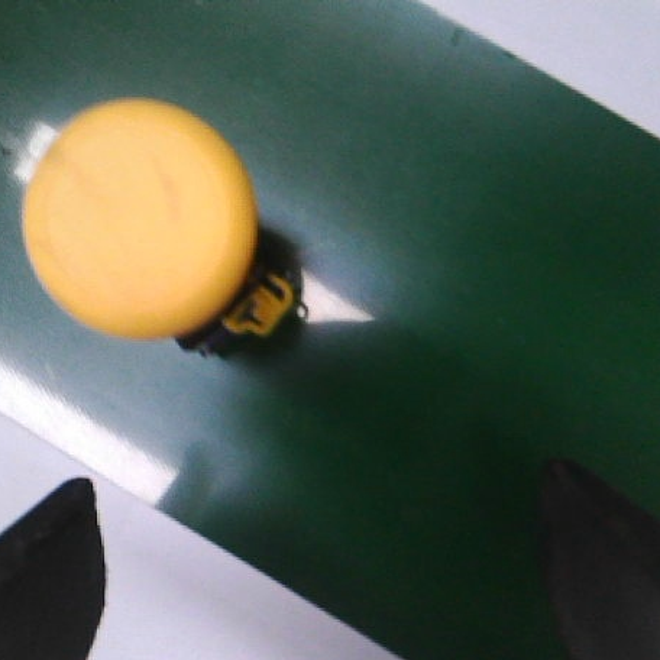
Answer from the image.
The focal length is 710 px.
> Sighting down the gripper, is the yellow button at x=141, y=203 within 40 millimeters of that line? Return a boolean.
False
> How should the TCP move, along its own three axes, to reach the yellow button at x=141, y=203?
31 millimeters to the left, 49 millimeters up, 20 millimeters forward
